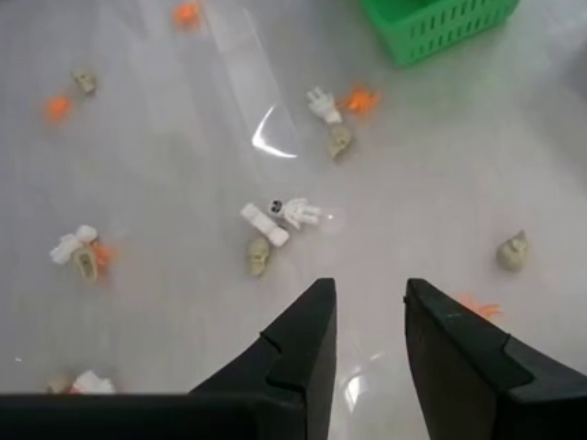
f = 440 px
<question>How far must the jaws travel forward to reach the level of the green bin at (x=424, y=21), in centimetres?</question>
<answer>Around 20.6 centimetres forward.</answer>
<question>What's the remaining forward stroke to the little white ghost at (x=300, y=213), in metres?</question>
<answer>Around 0.177 metres forward.</answer>
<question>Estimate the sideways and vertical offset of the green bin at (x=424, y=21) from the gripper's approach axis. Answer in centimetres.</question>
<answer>Shift 4.3 centimetres to the right and 8.1 centimetres up.</answer>
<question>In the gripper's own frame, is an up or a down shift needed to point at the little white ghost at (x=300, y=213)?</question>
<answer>It's down in the gripper's frame.</answer>
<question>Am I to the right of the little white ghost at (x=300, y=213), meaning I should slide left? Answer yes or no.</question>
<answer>yes</answer>
